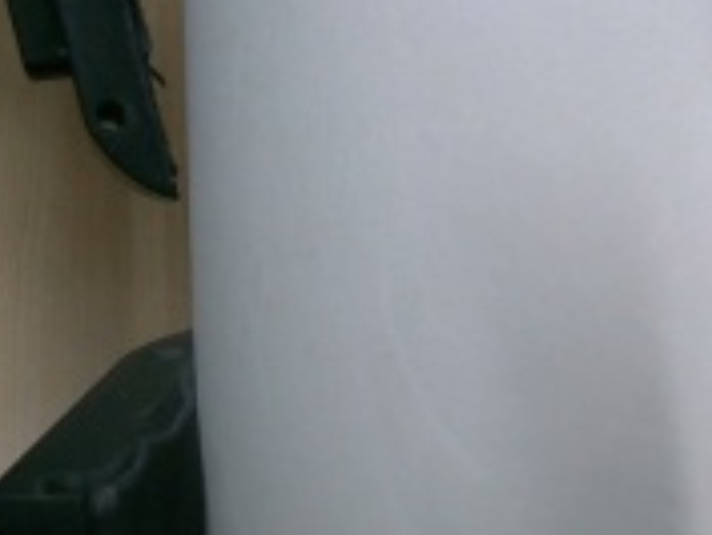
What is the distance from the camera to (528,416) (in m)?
0.06

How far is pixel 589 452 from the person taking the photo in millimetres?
59

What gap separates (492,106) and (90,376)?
0.21m

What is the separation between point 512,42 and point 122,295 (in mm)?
217

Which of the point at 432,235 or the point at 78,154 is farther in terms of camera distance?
the point at 78,154

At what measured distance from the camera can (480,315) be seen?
6.2 cm

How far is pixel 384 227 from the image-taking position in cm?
6.5

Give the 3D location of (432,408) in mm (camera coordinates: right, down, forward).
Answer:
(6, 10, 62)

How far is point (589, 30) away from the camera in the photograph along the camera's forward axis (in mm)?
62

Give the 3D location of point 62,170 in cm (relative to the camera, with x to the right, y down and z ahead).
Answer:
(-9.3, -3.0, 29.9)

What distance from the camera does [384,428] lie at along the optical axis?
63 mm

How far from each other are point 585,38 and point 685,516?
0.04 meters

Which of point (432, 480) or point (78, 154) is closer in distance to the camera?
point (432, 480)

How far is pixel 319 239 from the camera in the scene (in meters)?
0.07

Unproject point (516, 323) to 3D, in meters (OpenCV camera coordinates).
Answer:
(0.011, 0.004, 0.061)

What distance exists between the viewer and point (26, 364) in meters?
0.25

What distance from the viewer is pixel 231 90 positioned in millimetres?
76

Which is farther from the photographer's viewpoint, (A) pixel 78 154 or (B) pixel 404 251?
(A) pixel 78 154

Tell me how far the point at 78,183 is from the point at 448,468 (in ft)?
0.83

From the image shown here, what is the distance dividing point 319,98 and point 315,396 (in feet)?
0.07
